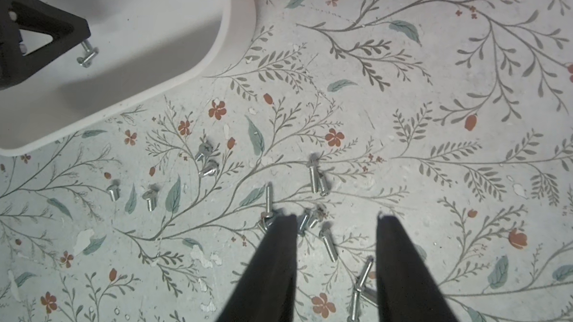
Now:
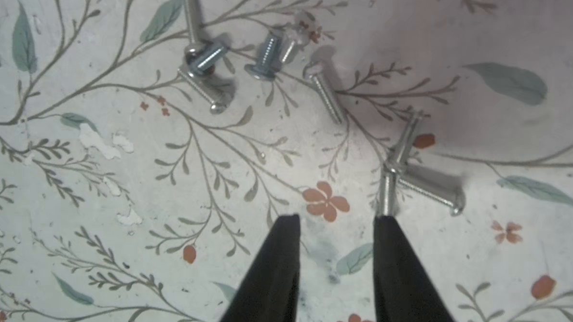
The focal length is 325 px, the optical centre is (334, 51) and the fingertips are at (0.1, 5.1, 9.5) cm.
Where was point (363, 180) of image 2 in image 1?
[343, 293]
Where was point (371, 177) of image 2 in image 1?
[347, 292]
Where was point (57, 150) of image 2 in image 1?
[174, 259]
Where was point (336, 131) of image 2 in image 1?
[332, 265]
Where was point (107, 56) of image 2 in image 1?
[219, 210]
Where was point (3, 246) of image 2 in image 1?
[115, 321]
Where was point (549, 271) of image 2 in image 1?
out of view
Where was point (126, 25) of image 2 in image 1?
[233, 196]
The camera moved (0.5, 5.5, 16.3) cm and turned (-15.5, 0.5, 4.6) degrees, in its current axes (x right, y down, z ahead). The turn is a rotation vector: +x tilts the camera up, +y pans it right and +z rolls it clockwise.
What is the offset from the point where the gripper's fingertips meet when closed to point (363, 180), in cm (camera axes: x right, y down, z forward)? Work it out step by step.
Same point in image 1: (343, 293)
Lens distortion: small, but non-square pixels can throw off triangulation
Depth ≈ 13.0 cm
Right of the camera ≈ 1.2 cm
Down from the camera ≈ 4.8 cm
From the fingertips = (right, down, depth) − fingertips = (1.2, 4.8, 13.0) − (0.1, 5.1, 9.5) = (1.1, -0.3, 3.5) cm
Is that point where the fingertips would close? no
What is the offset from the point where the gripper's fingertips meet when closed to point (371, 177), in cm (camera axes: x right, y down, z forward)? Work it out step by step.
Same point in image 1: (347, 292)
Lens distortion: small, but non-square pixels can throw off triangulation
Depth ≈ 12.9 cm
Right of the camera ≈ 1.5 cm
Down from the camera ≈ 4.7 cm
From the fingertips = (right, down, depth) − fingertips = (1.5, 4.7, 12.9) − (0.1, 5.1, 9.5) = (1.4, -0.4, 3.4) cm
Is that point where the fingertips would close? no
